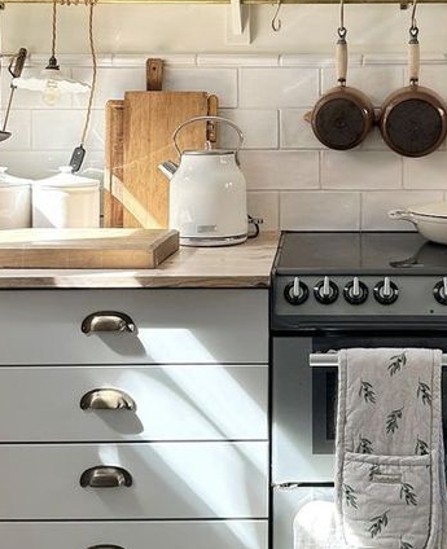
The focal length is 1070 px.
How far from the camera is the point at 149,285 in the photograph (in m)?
2.16

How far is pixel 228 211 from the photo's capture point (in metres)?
2.55

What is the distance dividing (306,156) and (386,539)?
1123 millimetres

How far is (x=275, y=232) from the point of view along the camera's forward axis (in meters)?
2.82

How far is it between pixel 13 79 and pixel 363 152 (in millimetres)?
915

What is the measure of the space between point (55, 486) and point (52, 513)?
57mm

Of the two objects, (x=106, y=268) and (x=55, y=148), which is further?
(x=55, y=148)

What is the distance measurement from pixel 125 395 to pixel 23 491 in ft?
0.93

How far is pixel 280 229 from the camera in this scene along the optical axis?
9.33 ft

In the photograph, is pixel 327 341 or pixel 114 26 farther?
pixel 114 26

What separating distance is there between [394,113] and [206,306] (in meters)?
0.85

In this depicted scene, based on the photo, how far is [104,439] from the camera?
2.24 metres

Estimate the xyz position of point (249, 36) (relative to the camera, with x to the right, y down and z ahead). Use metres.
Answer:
(0.07, -0.63, 2.79)

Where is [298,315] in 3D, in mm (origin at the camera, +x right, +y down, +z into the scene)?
(153, 82, 2170)

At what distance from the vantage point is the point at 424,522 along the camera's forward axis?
2058 mm

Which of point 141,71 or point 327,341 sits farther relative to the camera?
point 141,71

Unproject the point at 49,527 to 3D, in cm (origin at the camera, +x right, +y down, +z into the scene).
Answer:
(-35, 52, 225)

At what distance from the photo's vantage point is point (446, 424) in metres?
2.16

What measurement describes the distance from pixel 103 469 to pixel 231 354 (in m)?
0.35

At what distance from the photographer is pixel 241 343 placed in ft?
7.20

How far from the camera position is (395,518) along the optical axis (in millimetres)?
2061
